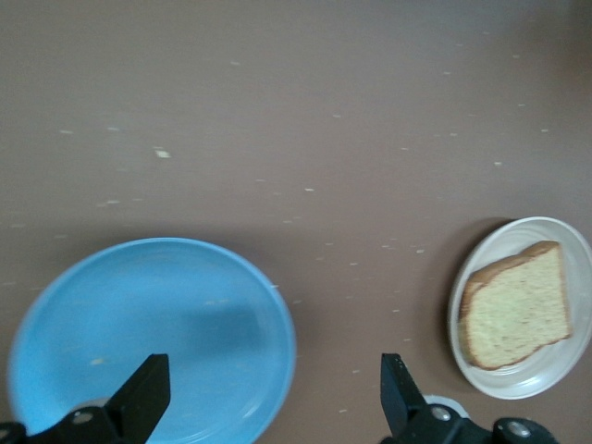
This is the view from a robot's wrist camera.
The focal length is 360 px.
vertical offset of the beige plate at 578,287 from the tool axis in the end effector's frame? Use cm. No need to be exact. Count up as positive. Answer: -3
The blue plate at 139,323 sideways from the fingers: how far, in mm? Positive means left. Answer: 116
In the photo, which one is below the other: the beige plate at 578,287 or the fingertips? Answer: the fingertips
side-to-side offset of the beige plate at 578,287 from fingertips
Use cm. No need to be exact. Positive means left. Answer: -33
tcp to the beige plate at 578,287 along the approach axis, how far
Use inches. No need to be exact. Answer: 10
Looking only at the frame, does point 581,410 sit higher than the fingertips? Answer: no
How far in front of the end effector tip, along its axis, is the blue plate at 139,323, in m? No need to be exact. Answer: 0.11
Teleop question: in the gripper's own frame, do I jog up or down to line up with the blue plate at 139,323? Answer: down
